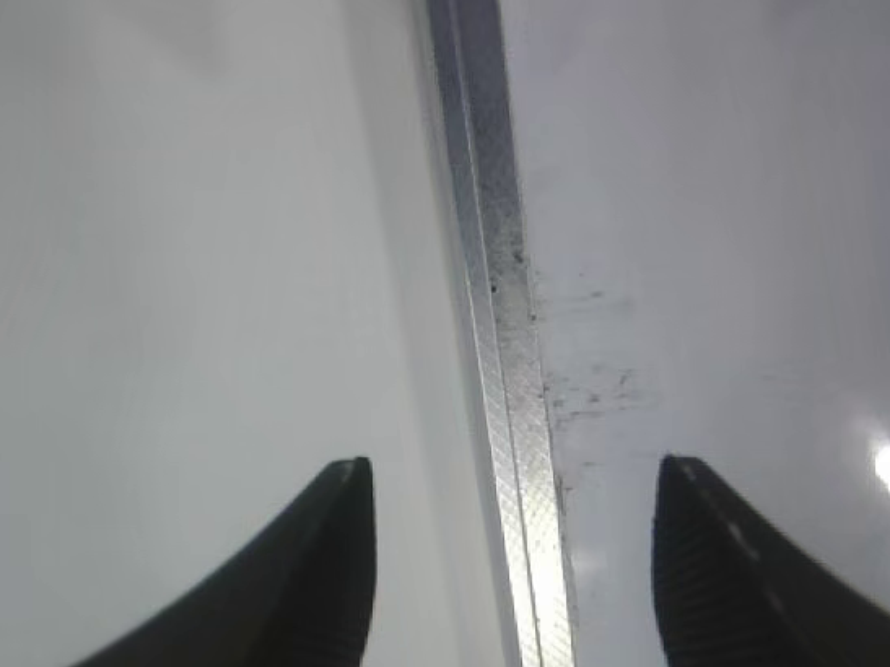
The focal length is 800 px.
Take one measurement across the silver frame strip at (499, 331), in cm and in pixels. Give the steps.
Actual size ≈ 1.6 cm
Edges: (473, 335), (534, 327)
Size in pixels = √((534 − 473)² + (335 − 327)²) = 62 px
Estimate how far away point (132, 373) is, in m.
0.193
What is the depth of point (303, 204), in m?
0.190
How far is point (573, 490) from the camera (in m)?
0.224
